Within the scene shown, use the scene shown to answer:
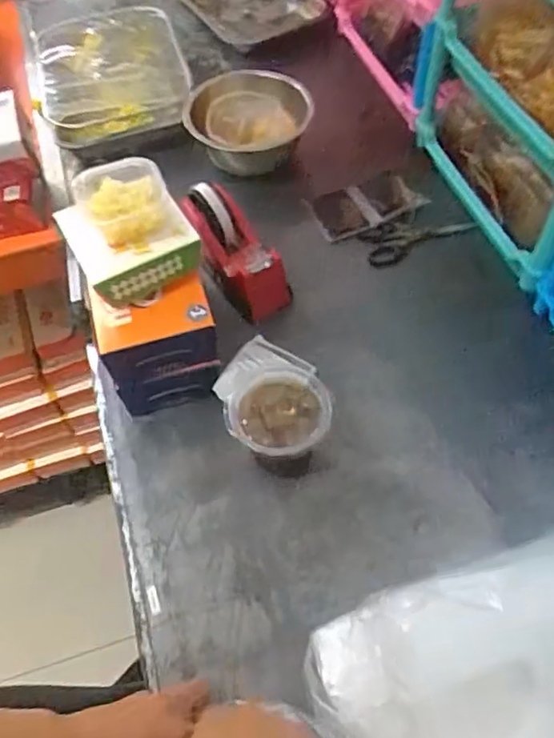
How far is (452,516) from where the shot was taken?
1.843 ft

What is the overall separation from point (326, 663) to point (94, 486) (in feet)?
3.253

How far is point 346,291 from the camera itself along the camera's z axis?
738 millimetres

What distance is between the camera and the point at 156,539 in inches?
22.16

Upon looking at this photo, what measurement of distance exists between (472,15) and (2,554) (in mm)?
1467

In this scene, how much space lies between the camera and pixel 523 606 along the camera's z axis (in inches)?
18.52

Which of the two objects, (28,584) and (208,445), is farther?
(28,584)

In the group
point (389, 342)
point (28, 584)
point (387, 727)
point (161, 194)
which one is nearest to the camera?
point (387, 727)

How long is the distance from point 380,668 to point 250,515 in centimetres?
17.6

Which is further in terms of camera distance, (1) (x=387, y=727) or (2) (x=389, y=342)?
(2) (x=389, y=342)

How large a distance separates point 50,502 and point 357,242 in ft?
3.208

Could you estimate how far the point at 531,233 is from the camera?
657 millimetres

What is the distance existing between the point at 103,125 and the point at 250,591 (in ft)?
2.235

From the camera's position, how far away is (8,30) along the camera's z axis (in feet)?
3.473

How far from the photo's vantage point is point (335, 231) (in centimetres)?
76.5

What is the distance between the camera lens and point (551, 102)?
60.2 cm

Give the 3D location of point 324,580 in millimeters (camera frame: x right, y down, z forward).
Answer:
(44, 195, 541)

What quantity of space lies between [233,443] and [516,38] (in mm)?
540

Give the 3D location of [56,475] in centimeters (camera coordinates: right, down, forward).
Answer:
(-48.6, 23.4, 129.4)

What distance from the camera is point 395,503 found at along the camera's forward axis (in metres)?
0.574

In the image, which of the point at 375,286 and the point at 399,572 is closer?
the point at 399,572

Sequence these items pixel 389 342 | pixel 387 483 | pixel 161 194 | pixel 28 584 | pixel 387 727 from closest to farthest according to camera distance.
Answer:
pixel 387 727, pixel 161 194, pixel 387 483, pixel 389 342, pixel 28 584

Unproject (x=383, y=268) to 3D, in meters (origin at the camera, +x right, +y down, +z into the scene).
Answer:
(0.137, -0.129, 0.753)
